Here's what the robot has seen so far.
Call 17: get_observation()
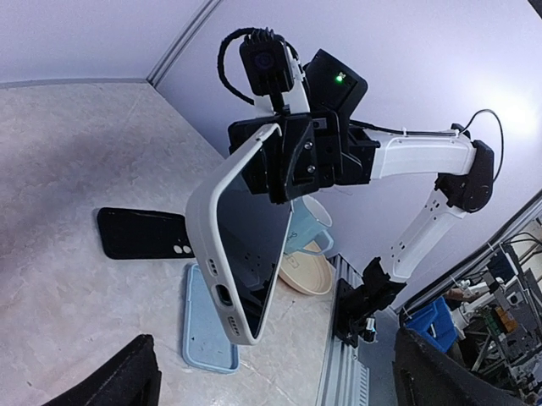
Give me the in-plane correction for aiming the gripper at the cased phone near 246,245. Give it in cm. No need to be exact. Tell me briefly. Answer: Just 1 centimetre left and 2 centimetres up.
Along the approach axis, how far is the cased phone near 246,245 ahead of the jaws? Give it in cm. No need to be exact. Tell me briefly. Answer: 4 centimetres in the pointing direction.
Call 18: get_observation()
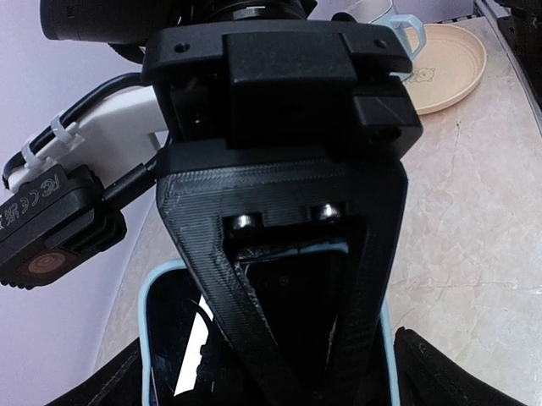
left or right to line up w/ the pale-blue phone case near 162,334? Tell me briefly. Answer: That's left.
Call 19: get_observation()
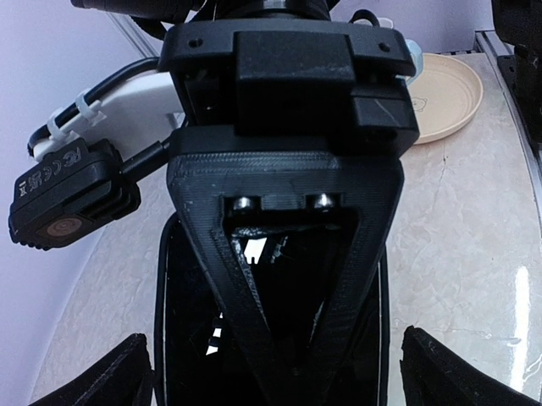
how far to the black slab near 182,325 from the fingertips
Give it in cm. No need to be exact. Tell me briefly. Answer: approx 3 centimetres
